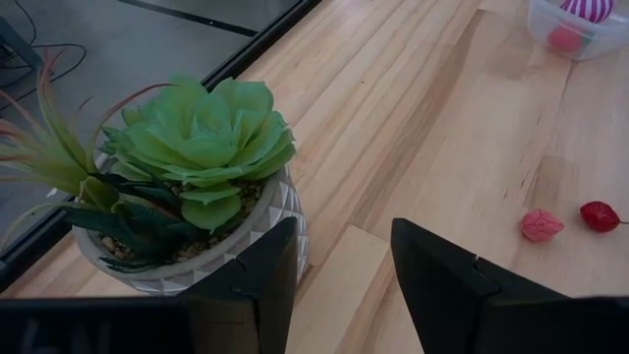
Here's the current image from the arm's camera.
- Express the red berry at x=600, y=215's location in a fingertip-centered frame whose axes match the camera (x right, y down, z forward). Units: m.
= [0.223, 0.010, 0.149]
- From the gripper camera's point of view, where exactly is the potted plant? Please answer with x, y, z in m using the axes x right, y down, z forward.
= [-0.061, 0.006, 0.150]
